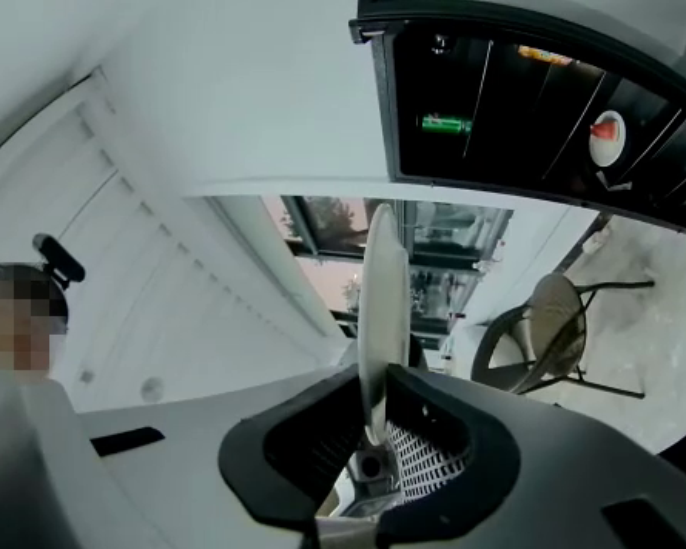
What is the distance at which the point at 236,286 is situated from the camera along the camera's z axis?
2537 mm

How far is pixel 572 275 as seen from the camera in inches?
37.25

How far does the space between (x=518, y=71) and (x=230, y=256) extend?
7.638 feet

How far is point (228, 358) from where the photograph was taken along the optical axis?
101.83 inches

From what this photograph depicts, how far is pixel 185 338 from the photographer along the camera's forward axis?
2029 millimetres

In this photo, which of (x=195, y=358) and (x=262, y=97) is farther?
(x=195, y=358)

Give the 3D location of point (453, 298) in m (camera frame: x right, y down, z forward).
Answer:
(1.148, 0.266, 2.269)

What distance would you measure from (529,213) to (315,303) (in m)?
2.566

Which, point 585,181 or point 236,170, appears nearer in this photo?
point 585,181

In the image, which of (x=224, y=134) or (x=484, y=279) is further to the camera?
(x=484, y=279)

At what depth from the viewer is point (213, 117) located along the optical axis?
0.867m

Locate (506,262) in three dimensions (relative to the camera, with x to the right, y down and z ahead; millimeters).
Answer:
(1011, -57, 1244)

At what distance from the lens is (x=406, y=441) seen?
89mm

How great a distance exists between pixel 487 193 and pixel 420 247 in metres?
0.924

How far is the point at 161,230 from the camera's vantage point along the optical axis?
5.658 feet

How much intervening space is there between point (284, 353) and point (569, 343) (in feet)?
12.482

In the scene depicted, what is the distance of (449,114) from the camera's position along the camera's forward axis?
430 mm

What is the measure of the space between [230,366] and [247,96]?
271.6cm

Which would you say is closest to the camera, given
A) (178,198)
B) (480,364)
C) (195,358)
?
(480,364)

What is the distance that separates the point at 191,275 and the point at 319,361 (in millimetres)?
3384

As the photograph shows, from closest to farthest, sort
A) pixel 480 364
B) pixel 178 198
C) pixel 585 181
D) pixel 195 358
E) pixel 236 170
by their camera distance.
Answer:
pixel 585 181 → pixel 480 364 → pixel 236 170 → pixel 178 198 → pixel 195 358

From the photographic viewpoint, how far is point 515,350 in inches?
57.50

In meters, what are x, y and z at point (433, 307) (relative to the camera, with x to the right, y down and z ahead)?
(1.028, 0.393, 2.537)
